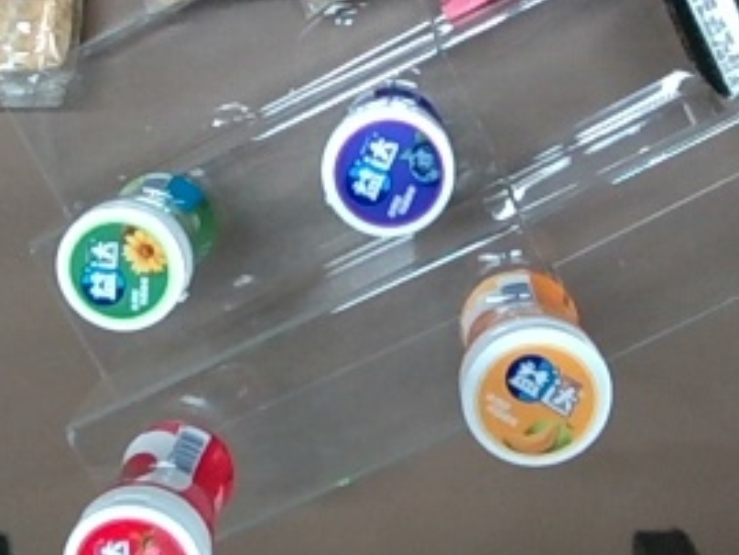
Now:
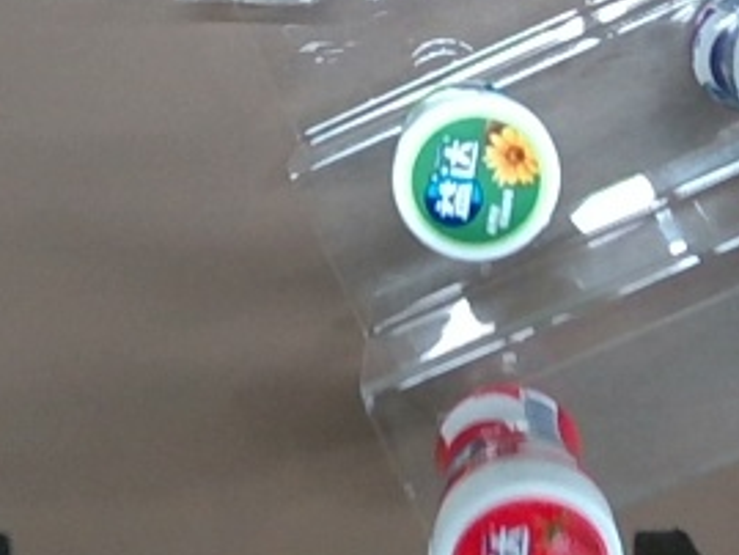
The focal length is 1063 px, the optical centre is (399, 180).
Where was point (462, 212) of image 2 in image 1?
[111, 295]
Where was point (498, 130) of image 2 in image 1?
[132, 232]
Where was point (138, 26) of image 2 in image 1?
out of view
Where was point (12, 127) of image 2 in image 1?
out of view
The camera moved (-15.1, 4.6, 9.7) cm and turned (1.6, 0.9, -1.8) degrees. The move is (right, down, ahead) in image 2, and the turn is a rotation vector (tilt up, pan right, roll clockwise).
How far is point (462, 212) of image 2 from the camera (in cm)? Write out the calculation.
Same point in image 1: (111, 295)
Lens distortion: small
Without the rotation = (111, 295) rotated by (-1.6, -0.9, 1.8) degrees = (88, 316)
Shift in x = 88 - 462 = -374 px
Pixels from centre = 88 - 399 = -311 px
Depth = (focal length * move right - pixels from centre * move ahead) / shift = (1063 * (-15.1) - (-311) * 9.7) / (-374) = (-16051.3 - (-3016.7)) / (-374) = -13034.6 / (-374) = 34.9 cm
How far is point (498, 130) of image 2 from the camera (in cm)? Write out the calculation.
Same point in image 1: (132, 232)
Lens distortion: small
Without the rotation = (132, 232) rotated by (-1.6, -0.9, 1.8) degrees = (112, 253)
Shift in x = 112 - 498 = -386 px
Pixels from centre = 112 - 399 = -287 px
Depth = (focal length * move right - pixels from centre * move ahead) / shift = (1063 * (-15.1) - (-287) * 9.7) / (-386) = (-16051.3 - (-2783.9)) / (-386) = -13267.4 / (-386) = 34.4 cm
